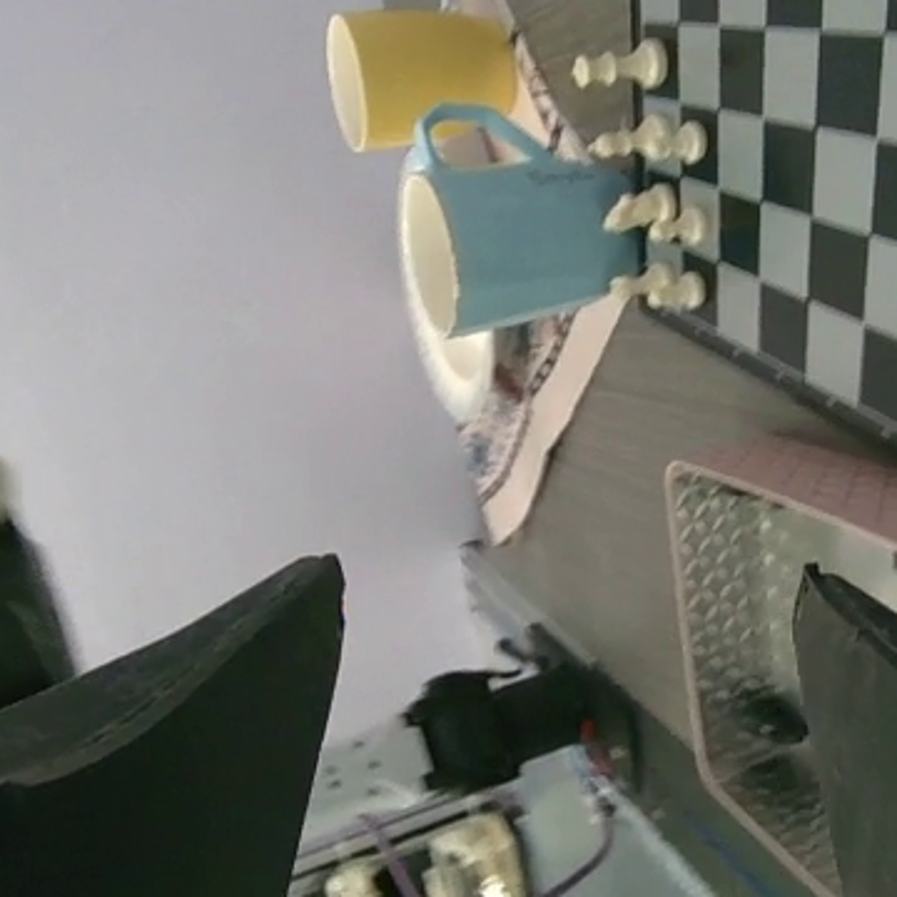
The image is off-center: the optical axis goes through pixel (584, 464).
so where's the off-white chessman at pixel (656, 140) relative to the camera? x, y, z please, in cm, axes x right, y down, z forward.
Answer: (3.0, -13.7, 41.1)
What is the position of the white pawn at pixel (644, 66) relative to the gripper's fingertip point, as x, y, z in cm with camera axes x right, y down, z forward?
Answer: (2.9, -19.2, 27.4)
